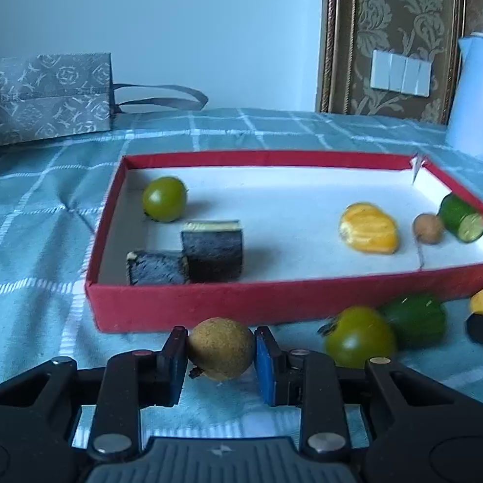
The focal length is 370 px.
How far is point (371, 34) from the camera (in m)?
0.660
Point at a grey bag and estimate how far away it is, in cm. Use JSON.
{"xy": [46, 95], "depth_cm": 44.9}
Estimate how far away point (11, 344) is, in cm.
17.3
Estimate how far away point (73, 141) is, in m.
0.460
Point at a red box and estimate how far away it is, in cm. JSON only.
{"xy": [122, 307], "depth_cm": 17.5}
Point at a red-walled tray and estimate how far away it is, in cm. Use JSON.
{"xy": [288, 199], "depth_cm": 32.0}
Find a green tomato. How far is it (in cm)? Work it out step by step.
Position in the image: (163, 196)
Edges: (164, 176), (164, 222)
Apparent span = 222 - 176 = 46 px
Actual span ≈ 3.5 cm
Depth = focal length × actual span / apparent span = 370 × 3.5 / 46 = 28.2 cm
